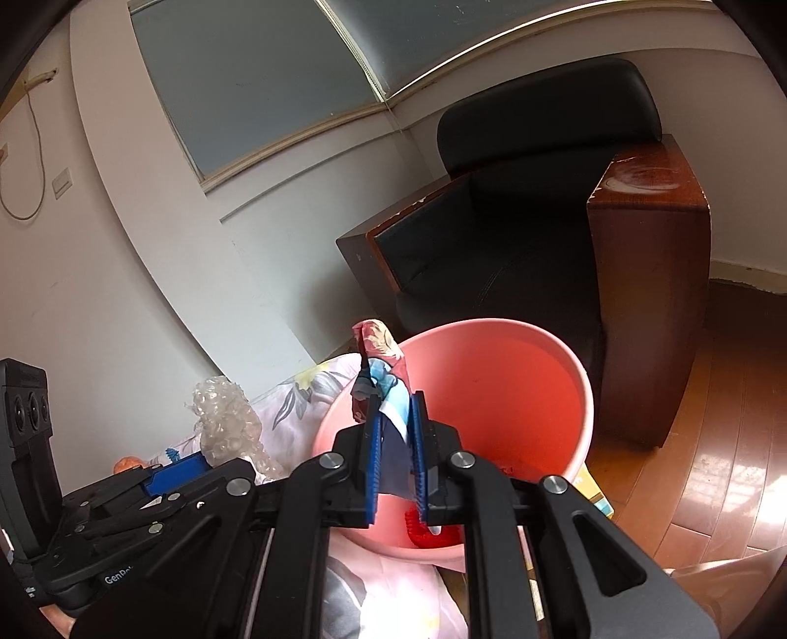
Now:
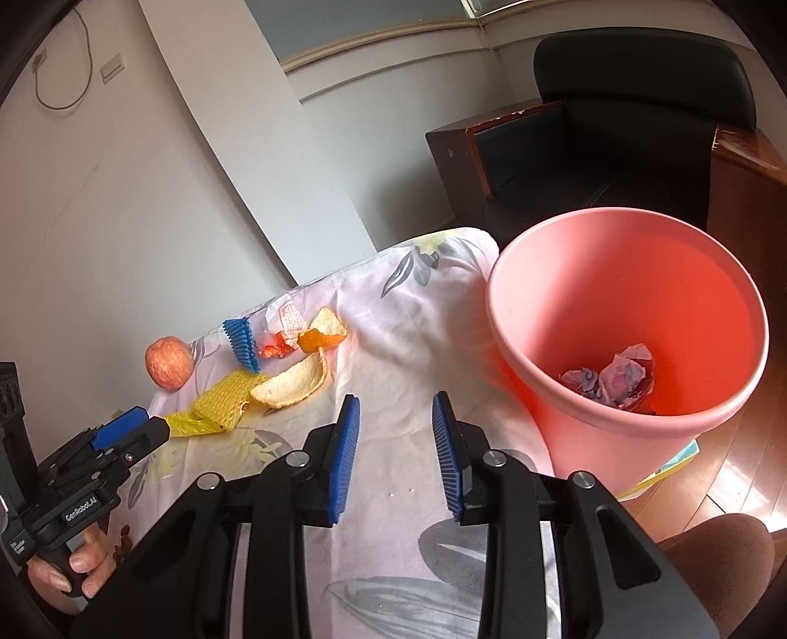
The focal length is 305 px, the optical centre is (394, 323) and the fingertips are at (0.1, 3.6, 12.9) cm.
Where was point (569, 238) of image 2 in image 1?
[423, 356]
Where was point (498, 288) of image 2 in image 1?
[326, 429]
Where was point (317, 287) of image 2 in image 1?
[231, 419]
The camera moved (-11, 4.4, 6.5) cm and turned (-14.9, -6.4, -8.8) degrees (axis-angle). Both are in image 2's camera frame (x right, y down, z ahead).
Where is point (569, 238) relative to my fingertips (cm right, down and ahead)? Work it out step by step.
Same point in image 1: (423, 356)
Lens distortion: too large to triangulate
Depth ~ 23.8 cm
Right of the camera ~ 16.2 cm
Down from the camera ~ -7.9 cm
Offset = (right, down, depth) - fingertips = (16.2, -7.9, 23.8) - (0.1, 3.6, 12.9) = (16.1, -11.5, 10.9) cm
Would closing now pinch that exact spot? no
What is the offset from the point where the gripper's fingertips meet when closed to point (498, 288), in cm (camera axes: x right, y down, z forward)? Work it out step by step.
Same point in image 1: (326, 429)
Lens distortion: too large to triangulate
Depth ~ 20.1 cm
Right of the camera ~ 7.2 cm
Down from the camera ~ -2.4 cm
Offset = (right, down, depth) - fingertips = (7.2, -2.4, 20.1) - (0.1, 3.6, 12.9) = (7.1, -6.0, 7.2) cm
Would closing now pinch that exact spot? no
